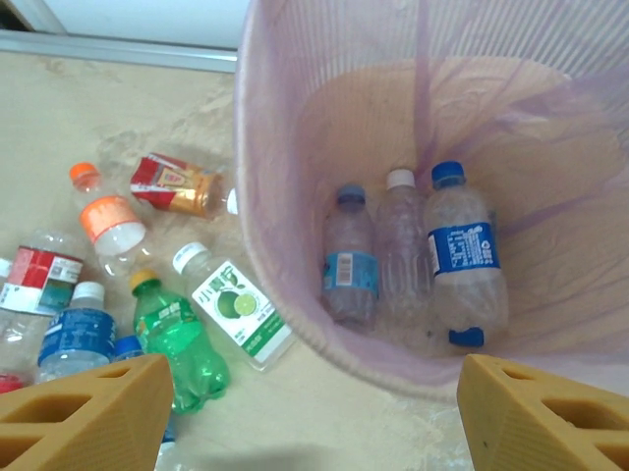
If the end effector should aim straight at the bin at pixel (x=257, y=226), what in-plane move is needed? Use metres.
0.022 left, 0.008 up

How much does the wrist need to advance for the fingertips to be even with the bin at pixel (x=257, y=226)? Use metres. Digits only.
0.065

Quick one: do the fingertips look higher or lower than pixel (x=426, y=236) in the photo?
lower

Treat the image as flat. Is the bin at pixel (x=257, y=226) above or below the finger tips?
above

